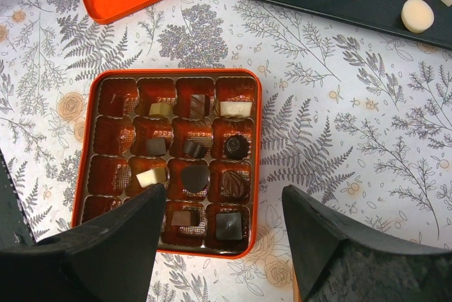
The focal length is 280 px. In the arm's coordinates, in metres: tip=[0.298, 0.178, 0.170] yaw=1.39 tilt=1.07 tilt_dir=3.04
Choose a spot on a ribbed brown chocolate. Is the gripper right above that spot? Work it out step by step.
Ribbed brown chocolate: at (234, 184)
Spot straight below the gripper: (245, 201)
Error right in the image ~ -0.011 m
Error up in the image ~ 0.018 m
Image right, in the arm's axes = (cos(yaw), sin(yaw)) = (cos(1.39), sin(1.39)) = (0.180, 0.984)
Image up, in the arm's axes = (-sin(yaw), cos(yaw)) = (-0.984, 0.180)
Move = error right * image right + error up * image up = -0.011 * (0.180, 0.984) + 0.018 * (-0.984, 0.180) = (-0.020, -0.008) m
Target = tip + move = (0.298, 0.178) + (-0.020, -0.008) = (0.278, 0.170) m
Length of the move = sqrt((-0.020)**2 + (-0.008)**2) = 0.022 m
Lined up (within 0.02 m)? 0.022 >= 0.02, so no
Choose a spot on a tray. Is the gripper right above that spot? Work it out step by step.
Tray: at (127, 90)
Spot straight below the gripper: (245, 201)
Error right in the image ~ -0.135 m
Error up in the image ~ 0.128 m
Image right, in the arm's axes = (cos(yaw), sin(yaw)) = (cos(1.39), sin(1.39)) = (0.180, 0.984)
Image up, in the arm's axes = (-sin(yaw), cos(yaw)) = (-0.984, 0.180)
Move = error right * image right + error up * image up = -0.135 * (0.180, 0.984) + 0.128 * (-0.984, 0.180) = (-0.150, -0.110) m
Target = tip + move = (0.298, 0.178) + (-0.150, -0.110) = (0.148, 0.068) m
Length of the move = sqrt((-0.150)**2 + (-0.110)**2) = 0.186 m
Lined up (within 0.02 m)? 0.186 >= 0.02, so no
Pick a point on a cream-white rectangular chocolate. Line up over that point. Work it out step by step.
Cream-white rectangular chocolate: at (153, 176)
Spot straight below the gripper: (245, 201)
Error right in the image ~ -0.096 m
Error up in the image ~ 0.025 m
Image right, in the arm's axes = (cos(yaw), sin(yaw)) = (cos(1.39), sin(1.39)) = (0.180, 0.984)
Image up, in the arm's axes = (-sin(yaw), cos(yaw)) = (-0.984, 0.180)
Move = error right * image right + error up * image up = -0.096 * (0.180, 0.984) + 0.025 * (-0.984, 0.180) = (-0.042, -0.090) m
Target = tip + move = (0.298, 0.178) + (-0.042, -0.090) = (0.256, 0.088) m
Length of the move = sqrt((-0.042)**2 + (-0.090)**2) = 0.099 m
Lined up before moving (within 0.02 m)? 0.099 >= 0.02, so no
